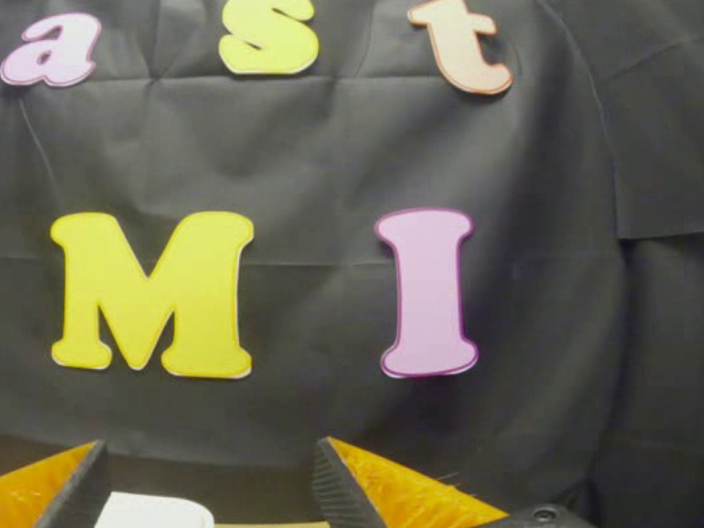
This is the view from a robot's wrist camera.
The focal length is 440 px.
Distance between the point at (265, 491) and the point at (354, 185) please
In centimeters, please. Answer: 62cm
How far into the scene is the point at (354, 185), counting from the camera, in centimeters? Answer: 71cm
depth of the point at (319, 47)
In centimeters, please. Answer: 73cm
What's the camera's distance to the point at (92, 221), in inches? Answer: 25in
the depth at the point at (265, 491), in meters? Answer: 0.64m
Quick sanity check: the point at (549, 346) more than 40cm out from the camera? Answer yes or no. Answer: Yes
